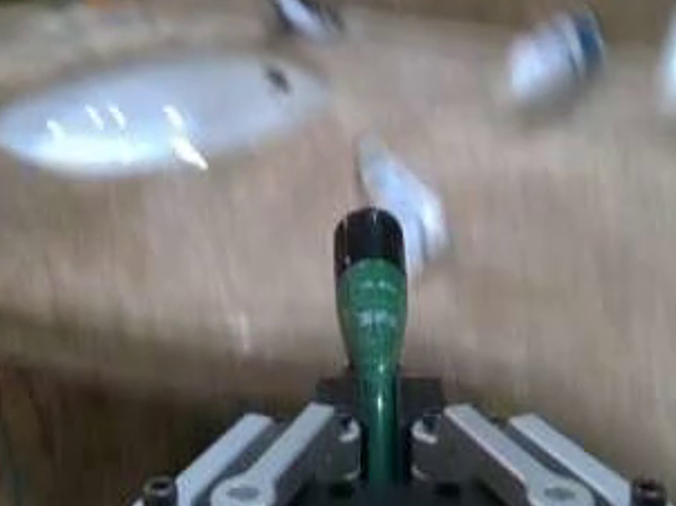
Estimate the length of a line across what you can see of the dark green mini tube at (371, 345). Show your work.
True size ≈ 1.6 cm
Opposite edges: (345, 345), (401, 345)
Apparent size = 401 - 345 = 56 px
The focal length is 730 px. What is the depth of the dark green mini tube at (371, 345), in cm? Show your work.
Distance from the camera = focal length · true size / apparent size = 730 · 1.6 / 56 = 20.9 cm
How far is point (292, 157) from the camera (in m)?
0.548
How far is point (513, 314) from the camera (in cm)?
34.1
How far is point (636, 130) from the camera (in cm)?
50.7
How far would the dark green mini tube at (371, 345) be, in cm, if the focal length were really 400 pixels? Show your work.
Distance from the camera = focal length · true size / apparent size = 400 · 1.6 / 56 = 11.4 cm
